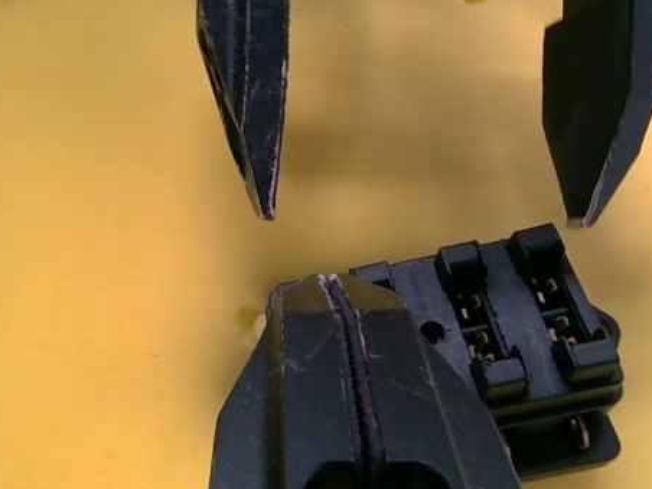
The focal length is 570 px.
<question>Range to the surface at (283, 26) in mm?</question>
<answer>109</answer>
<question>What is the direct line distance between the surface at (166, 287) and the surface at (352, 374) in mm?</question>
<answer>72</answer>
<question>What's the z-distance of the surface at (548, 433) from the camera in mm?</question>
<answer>124</answer>
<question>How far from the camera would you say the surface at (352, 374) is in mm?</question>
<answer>70</answer>
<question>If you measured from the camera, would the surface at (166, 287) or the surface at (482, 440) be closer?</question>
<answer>surface at (482, 440)</answer>
